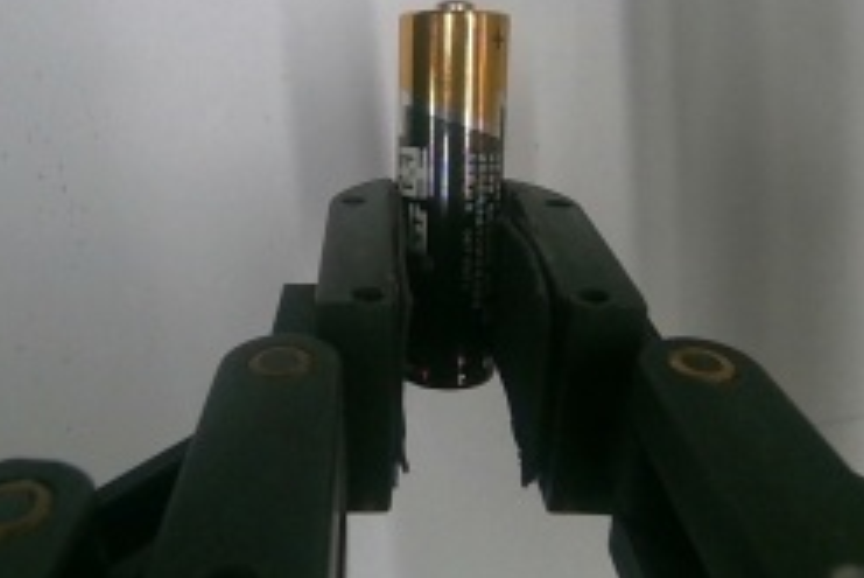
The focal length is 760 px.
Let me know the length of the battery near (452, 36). 4.7 cm
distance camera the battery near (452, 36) 8.7 cm
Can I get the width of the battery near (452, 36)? 1.2 cm
